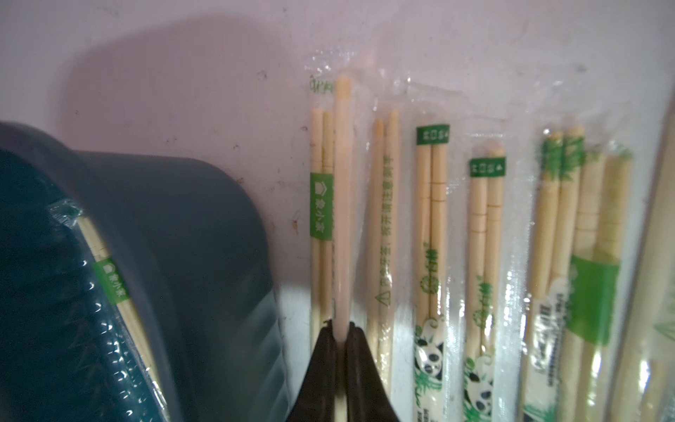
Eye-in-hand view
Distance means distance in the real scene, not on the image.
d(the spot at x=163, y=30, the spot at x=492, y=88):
142 mm
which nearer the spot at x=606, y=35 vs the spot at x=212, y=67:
the spot at x=606, y=35
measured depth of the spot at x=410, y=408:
112 mm
